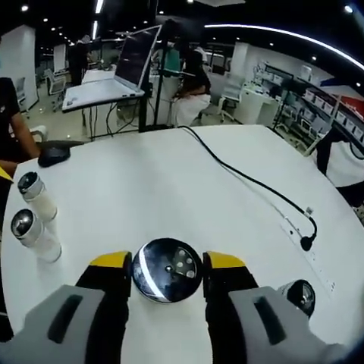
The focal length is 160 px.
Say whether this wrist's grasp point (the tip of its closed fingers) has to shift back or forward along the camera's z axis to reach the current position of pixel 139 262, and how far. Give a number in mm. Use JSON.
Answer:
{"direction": "back", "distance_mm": 25}

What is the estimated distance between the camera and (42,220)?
19.9cm

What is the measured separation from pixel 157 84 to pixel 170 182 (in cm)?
165.7

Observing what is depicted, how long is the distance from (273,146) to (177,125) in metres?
1.521

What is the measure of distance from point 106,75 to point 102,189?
6.859 ft

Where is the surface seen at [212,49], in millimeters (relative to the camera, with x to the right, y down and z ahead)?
(1092, -4151, 3681)

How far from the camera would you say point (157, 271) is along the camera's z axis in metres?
0.102

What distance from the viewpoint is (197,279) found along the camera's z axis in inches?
4.09

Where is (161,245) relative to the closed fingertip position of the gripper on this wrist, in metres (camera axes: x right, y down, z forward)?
(-0.015, -0.005, -0.010)

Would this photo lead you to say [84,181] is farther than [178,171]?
No

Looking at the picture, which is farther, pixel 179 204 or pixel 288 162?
pixel 288 162

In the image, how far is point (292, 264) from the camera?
240 millimetres

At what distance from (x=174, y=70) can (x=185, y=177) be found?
1.529 meters

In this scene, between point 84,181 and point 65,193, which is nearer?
point 65,193

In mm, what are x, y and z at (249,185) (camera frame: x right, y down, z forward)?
(177, 9, 393)

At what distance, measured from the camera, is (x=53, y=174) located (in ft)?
0.954

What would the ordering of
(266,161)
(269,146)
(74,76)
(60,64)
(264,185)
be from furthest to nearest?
(60,64), (74,76), (269,146), (266,161), (264,185)

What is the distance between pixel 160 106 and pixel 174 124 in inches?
12.32

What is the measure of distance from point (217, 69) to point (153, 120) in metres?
3.954

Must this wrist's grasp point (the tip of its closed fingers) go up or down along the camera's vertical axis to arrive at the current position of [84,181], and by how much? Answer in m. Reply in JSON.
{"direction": "up", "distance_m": 0.057}

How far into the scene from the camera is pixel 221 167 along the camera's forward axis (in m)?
0.426

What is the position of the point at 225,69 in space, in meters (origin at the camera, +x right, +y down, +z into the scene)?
(1.509, -3.630, 4.104)

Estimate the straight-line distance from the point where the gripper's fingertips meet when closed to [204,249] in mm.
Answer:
139

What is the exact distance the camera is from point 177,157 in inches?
16.61

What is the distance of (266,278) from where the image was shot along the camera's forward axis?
0.711 feet

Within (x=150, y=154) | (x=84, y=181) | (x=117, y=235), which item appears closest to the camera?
(x=117, y=235)

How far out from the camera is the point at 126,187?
312 mm
